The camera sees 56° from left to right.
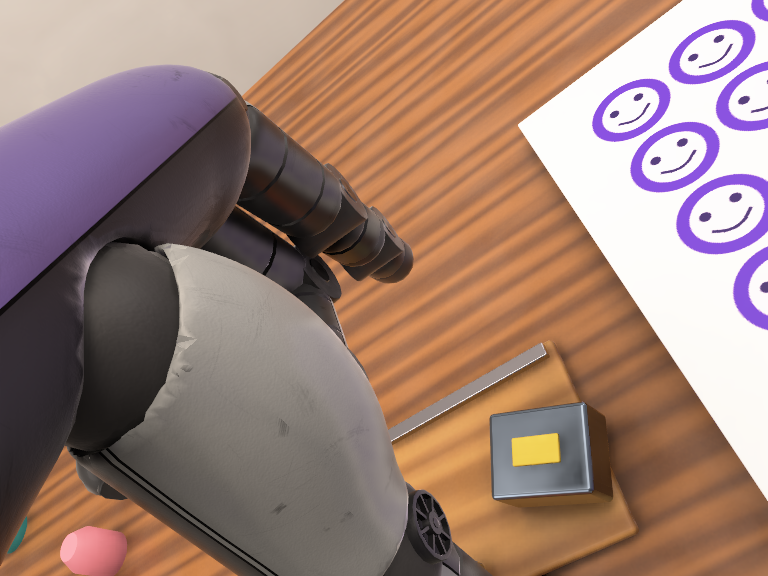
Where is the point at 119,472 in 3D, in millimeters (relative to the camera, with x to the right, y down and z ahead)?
(-48, 33, 129)

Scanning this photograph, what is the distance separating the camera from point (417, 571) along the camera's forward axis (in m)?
0.160

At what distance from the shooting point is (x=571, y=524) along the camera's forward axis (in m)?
0.407

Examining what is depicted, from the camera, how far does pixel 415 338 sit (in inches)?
21.37

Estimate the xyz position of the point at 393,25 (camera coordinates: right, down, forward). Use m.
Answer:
(0.010, -0.268, 0.730)

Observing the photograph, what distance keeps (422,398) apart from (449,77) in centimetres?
29.9

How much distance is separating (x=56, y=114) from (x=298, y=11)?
1483 millimetres

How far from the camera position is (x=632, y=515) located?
15.47 inches

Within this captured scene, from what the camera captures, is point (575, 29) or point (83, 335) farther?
point (575, 29)

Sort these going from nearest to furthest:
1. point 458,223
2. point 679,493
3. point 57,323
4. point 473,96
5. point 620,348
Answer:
point 57,323 → point 679,493 → point 620,348 → point 458,223 → point 473,96

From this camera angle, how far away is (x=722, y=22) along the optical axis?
0.466 meters

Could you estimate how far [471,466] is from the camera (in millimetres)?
460

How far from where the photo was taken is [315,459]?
0.138 meters

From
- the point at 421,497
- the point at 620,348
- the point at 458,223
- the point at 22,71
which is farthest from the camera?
the point at 22,71

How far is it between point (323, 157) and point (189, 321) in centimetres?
60.0

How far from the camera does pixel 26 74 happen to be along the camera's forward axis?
4.778 ft

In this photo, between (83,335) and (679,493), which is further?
(679,493)

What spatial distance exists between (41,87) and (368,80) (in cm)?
105.5

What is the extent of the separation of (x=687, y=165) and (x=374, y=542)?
350 millimetres

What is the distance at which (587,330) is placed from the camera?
45.9 cm

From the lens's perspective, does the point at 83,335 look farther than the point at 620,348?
No

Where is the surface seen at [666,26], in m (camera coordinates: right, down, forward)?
(0.196, -0.181, 0.496)

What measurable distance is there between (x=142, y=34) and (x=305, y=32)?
33.8 cm
